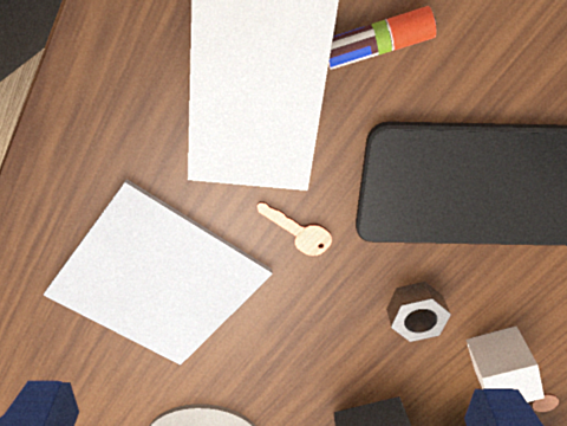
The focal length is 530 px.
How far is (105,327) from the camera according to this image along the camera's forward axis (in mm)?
353

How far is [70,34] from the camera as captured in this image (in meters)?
0.250

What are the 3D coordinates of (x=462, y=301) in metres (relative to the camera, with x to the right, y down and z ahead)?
(0.116, 0.057, 0.347)

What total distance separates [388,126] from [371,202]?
4.5cm

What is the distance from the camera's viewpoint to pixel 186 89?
26.6 centimetres

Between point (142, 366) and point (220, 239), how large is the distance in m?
0.129

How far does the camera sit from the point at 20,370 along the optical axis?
375 millimetres

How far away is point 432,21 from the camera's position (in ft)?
0.781

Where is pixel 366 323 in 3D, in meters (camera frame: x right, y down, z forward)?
(0.056, 0.074, 0.356)

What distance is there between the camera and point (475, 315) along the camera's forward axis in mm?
354

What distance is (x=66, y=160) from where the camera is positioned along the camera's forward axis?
0.936 feet

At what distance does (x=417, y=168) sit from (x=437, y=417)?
225 mm

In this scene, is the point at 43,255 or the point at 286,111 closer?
the point at 286,111

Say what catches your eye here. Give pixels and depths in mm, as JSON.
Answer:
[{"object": "coin", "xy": [545, 402], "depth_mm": 401}, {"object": "key", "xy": [302, 233], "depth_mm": 311}, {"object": "nut", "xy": [421, 320], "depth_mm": 347}, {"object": "phone", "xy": [497, 184], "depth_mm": 291}, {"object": "battery", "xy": [382, 37], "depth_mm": 241}, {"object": "block", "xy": [258, 89], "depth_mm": 227}]

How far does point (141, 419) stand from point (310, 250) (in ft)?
0.680

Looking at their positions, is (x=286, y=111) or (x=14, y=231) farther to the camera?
(x=14, y=231)

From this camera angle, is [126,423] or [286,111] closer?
[286,111]

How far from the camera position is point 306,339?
363mm
